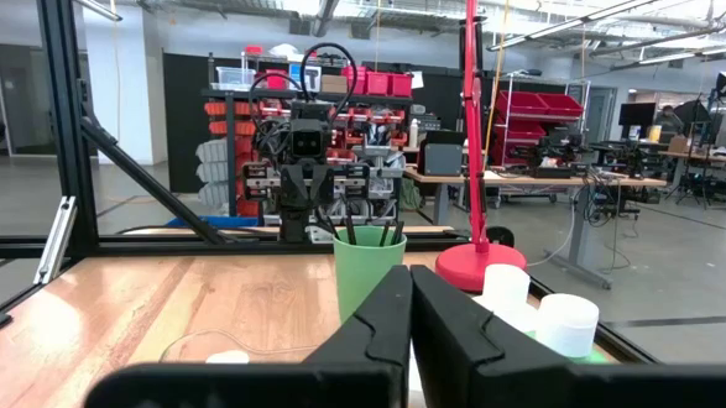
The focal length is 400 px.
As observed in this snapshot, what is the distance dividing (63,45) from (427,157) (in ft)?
6.094

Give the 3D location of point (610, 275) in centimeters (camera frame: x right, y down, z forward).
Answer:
(181.2, 52.2, 289.3)

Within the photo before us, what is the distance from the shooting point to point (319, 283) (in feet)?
2.034

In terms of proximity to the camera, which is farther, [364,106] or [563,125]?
[563,125]

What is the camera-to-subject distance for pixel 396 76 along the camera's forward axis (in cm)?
222.3

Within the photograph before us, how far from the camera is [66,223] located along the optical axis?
0.633 meters

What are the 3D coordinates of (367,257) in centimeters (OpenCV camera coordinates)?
(0.5, 5.8, 43.0)

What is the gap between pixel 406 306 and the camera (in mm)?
78

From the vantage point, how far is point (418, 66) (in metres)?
5.022

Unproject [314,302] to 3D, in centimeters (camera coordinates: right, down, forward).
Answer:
(-6.7, 13.8, 56.0)

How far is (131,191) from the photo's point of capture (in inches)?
154.39

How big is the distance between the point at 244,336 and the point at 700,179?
6.635 metres

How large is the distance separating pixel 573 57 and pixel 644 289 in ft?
11.721

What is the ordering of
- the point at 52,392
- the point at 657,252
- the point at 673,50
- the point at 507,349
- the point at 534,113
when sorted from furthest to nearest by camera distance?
the point at 673,50
the point at 534,113
the point at 657,252
the point at 52,392
the point at 507,349

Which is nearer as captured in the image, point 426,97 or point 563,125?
point 563,125

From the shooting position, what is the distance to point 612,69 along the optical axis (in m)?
5.107

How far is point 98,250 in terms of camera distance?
68.9cm

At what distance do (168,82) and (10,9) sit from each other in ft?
8.043

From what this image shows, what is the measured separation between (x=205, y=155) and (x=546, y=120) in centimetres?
337.4

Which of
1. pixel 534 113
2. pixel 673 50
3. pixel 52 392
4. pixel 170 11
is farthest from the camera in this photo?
pixel 673 50

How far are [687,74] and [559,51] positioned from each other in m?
1.829

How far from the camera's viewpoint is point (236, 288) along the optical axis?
23.37 inches
